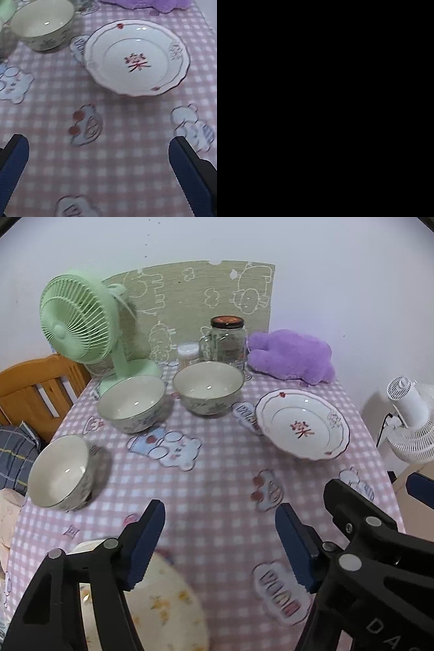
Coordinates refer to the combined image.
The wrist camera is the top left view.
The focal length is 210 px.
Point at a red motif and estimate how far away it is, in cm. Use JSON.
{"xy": [136, 62], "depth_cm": 36.4}
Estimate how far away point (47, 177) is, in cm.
25.8
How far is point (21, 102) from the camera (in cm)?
33.3
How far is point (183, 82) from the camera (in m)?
0.34
